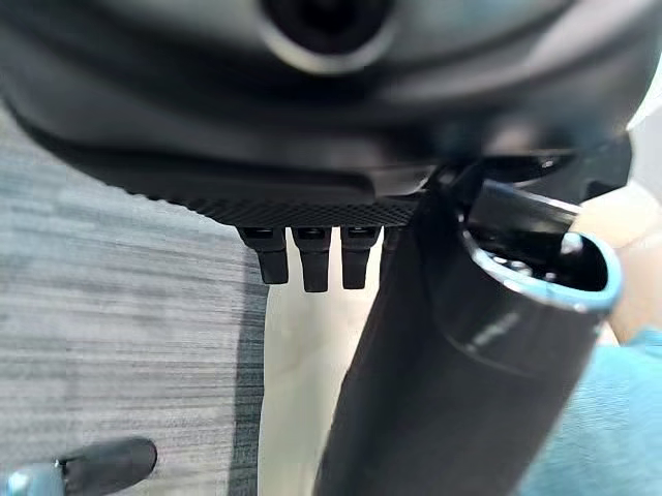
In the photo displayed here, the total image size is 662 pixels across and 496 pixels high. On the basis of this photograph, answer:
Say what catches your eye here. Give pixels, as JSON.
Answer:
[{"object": "blue cushion", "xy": [604, 434]}]

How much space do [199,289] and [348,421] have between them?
644 mm

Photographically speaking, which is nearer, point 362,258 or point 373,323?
point 373,323

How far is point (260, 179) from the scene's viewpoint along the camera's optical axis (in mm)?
61

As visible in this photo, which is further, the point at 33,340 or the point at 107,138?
the point at 33,340

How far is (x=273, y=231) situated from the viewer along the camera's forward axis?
12.4cm

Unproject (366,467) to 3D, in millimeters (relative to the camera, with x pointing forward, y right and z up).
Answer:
(77, 5, -51)

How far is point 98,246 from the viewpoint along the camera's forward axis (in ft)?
1.98

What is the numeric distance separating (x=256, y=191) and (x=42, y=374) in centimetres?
65.4

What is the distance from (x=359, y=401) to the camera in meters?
0.08

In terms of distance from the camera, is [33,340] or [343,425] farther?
[33,340]

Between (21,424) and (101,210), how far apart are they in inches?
15.36

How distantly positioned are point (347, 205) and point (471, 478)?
0.07 m

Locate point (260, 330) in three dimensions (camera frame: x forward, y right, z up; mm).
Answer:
(668, -183, -150)

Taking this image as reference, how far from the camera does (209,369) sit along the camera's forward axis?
23.34 inches

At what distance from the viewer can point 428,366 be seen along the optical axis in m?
0.06

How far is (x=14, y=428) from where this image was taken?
447mm

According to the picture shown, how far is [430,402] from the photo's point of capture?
0.207 ft
